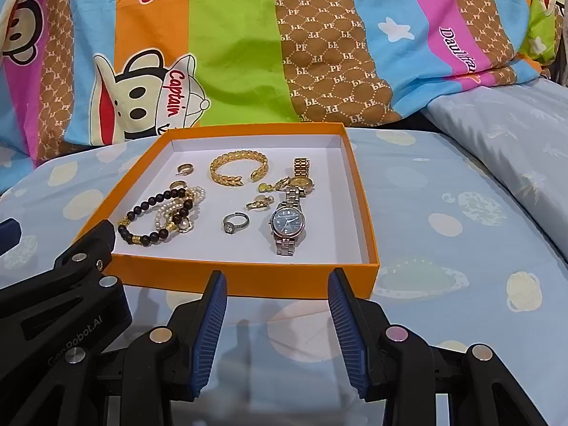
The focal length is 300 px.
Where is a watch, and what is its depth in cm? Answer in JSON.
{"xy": [286, 221], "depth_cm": 21.0}
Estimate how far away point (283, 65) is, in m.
0.426
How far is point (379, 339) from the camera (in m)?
0.074
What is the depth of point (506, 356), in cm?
11.8
